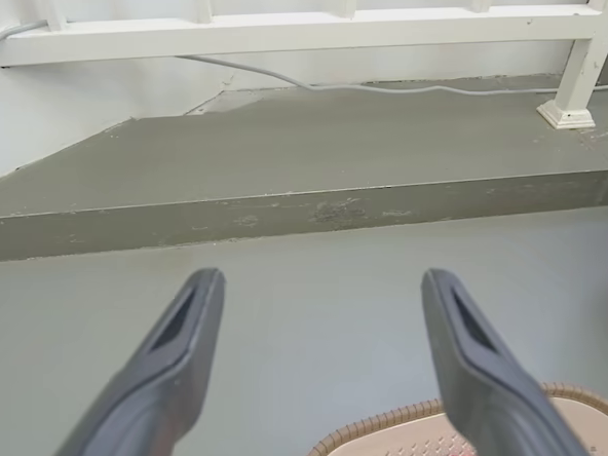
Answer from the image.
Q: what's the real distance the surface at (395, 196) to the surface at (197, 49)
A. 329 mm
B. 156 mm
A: A. 329 mm
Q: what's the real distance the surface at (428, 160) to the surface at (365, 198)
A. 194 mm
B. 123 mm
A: B. 123 mm
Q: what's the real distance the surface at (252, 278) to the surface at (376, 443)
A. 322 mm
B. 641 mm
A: A. 322 mm
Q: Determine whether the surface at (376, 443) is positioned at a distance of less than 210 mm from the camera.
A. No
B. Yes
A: A. No
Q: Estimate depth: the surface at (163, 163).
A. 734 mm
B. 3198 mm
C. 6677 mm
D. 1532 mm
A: A. 734 mm
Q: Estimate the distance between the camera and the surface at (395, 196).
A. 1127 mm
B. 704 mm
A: B. 704 mm
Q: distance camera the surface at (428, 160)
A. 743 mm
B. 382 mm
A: A. 743 mm
